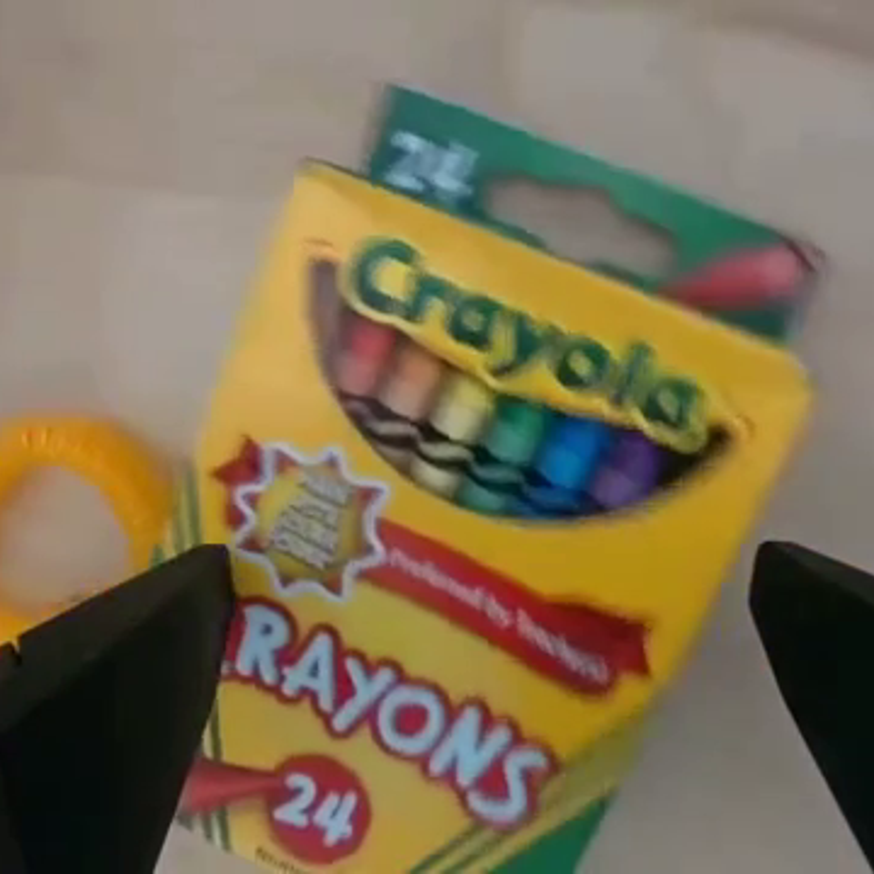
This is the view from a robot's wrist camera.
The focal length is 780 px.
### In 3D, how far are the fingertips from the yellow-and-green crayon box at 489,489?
1.6 centimetres

